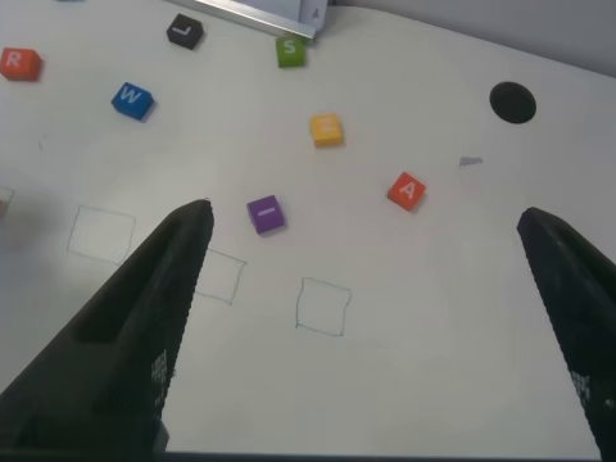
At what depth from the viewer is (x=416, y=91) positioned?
1.604 feet

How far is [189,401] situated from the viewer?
0.38 meters

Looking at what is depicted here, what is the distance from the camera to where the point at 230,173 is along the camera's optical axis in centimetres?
44.6

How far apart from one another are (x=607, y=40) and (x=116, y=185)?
23.33 inches

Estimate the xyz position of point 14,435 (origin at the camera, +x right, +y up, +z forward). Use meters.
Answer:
(-0.043, -0.030, 0.062)

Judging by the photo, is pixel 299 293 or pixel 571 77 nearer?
pixel 299 293

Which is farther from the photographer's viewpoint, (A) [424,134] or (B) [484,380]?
(A) [424,134]

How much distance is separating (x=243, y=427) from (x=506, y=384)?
25.4cm

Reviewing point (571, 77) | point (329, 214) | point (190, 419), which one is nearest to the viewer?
point (190, 419)

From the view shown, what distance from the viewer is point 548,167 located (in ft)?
1.53

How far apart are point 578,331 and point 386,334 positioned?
32.2cm

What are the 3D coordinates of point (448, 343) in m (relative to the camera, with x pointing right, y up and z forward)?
(0.140, -0.111, 0.403)

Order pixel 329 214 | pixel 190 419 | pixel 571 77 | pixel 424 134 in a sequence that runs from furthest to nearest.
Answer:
pixel 571 77
pixel 424 134
pixel 329 214
pixel 190 419

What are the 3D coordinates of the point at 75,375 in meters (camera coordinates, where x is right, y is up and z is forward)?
(-0.039, -0.024, 0.071)

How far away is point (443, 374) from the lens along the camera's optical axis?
0.39m

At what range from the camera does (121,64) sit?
47.9 centimetres

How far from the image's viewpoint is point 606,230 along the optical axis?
0.45 meters

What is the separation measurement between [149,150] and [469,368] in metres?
0.40

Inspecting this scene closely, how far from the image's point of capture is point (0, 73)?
0.47 meters

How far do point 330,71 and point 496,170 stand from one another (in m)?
0.22

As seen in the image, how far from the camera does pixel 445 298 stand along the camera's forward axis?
41.7 centimetres

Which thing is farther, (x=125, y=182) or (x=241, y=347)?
(x=125, y=182)

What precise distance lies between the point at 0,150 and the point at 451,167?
476mm
